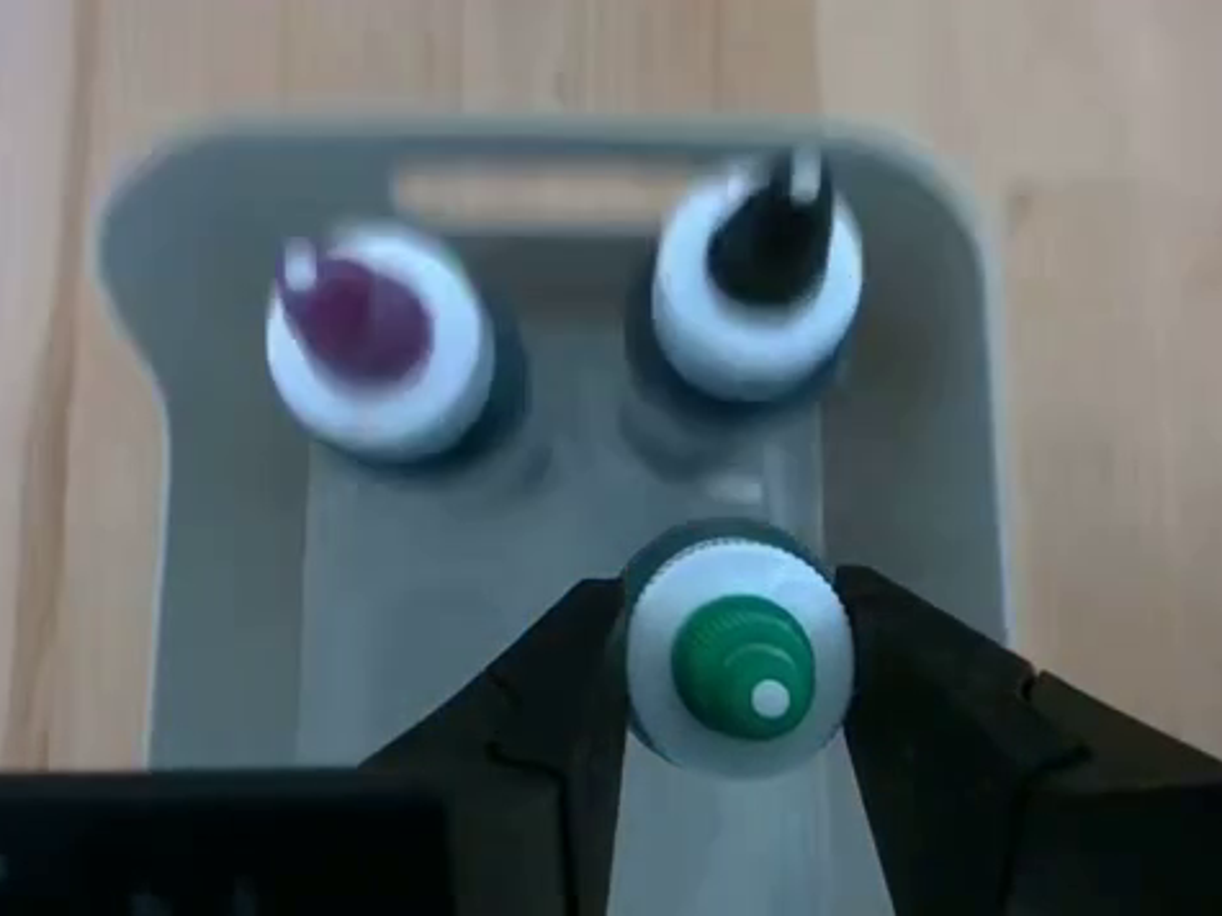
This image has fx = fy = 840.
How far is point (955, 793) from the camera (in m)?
0.072
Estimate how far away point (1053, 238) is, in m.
0.217
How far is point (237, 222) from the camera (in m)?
0.132
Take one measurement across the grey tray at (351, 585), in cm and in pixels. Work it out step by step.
Real span ≈ 13.8 cm
Edge pixels: (169, 456), (993, 374)
Span in the image = sqrt((993 - 169)^2 + (456 - 374)^2) = 828 px
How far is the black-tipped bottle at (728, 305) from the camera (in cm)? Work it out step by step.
Real span ≈ 2.6 cm
Edge pixels: (652, 273), (836, 352)
Span in the image = sqrt((836 - 652)^2 + (352 - 273)^2) = 200 px
Distance from the camera = focal length * real span / span in the image = 840 * 2.6 / 200 = 10.9 cm
